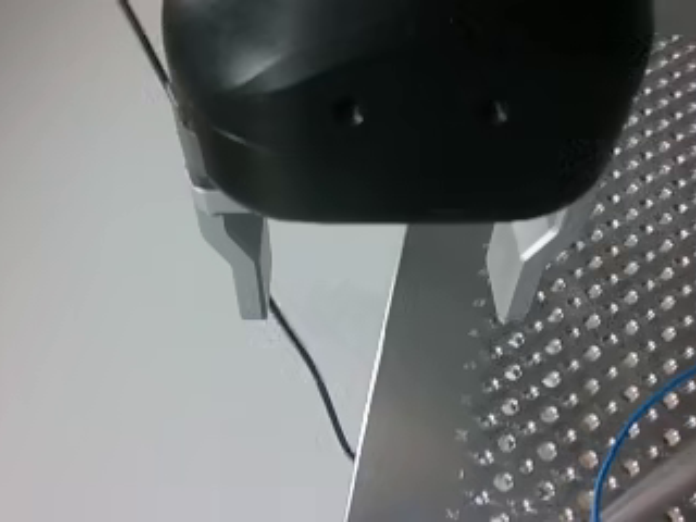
Tell me the distance from the viewpoint to the point at (464, 438). Round it.
34 cm

depth of the point at (692, 359)
Round it.
36 cm

Find the depth of the point at (614, 342). Round it.
37 cm

Could you tell me how far apart the point at (651, 133) and the point at (464, 438) really are? Round it.
25 cm

Where along the depth axis is the point at (638, 251), counting from the camera? Round it.
40 cm

what is distance between the point at (614, 342) and the point at (631, 153)
Round it.
14 cm

